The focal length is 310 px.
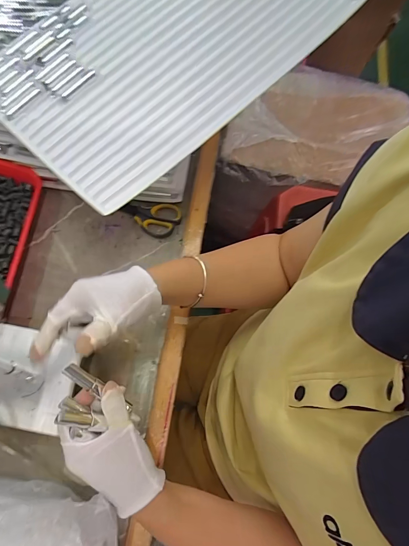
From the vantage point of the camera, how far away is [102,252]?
0.488 m

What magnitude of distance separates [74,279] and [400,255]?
40.4 centimetres

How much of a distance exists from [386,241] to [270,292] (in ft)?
0.615

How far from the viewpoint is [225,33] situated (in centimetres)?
51.9

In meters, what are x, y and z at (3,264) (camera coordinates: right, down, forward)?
(-0.312, -0.009, 0.437)

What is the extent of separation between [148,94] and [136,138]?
3.05 inches

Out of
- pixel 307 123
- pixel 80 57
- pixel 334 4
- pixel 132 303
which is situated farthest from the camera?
pixel 307 123

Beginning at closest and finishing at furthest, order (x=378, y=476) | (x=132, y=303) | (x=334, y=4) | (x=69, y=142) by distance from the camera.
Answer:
(x=378, y=476) < (x=132, y=303) < (x=69, y=142) < (x=334, y=4)

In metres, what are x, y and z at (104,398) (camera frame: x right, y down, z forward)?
(-0.094, 0.118, 0.258)

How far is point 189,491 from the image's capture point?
0.284m

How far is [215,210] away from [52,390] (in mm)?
826

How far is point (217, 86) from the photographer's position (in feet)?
1.568

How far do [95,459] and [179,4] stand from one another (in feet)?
2.054

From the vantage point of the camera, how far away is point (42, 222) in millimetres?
504

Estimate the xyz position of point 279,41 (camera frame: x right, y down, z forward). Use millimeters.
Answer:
(94, -316, 522)

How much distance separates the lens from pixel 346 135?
100.1 cm

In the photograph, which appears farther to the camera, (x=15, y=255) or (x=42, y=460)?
(x=15, y=255)

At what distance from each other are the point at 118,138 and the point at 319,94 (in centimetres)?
80.0

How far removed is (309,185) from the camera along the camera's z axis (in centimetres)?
90.0

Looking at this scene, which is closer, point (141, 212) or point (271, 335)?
point (271, 335)

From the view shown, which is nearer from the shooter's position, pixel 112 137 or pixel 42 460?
pixel 42 460

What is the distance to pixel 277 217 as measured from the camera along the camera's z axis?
88.5cm

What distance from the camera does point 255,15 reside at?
1.768ft
